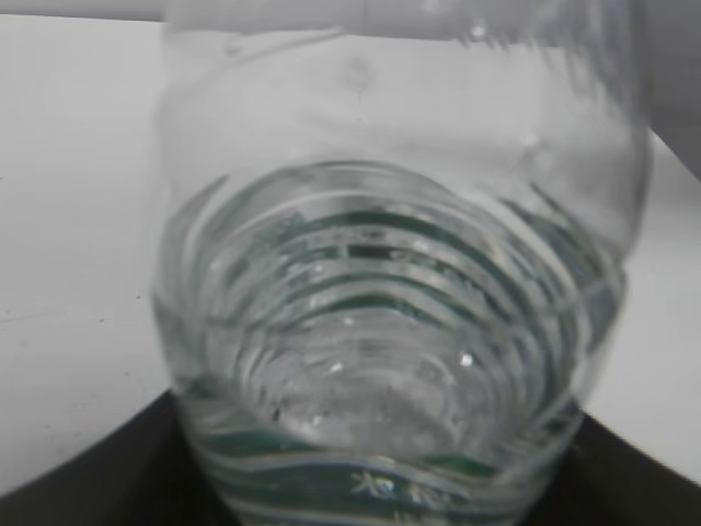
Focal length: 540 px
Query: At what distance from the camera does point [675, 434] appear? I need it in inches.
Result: It's roughly 6.5 in from the lens.
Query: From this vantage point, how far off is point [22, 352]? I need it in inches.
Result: That's 6.3 in.
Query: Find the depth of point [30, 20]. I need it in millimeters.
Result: Somewhere near 359 mm.
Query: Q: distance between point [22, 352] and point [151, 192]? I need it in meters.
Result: roughly 0.093 m
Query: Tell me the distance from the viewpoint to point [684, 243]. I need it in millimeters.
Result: Depth: 253 mm.
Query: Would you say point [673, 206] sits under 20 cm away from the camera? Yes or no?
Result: No
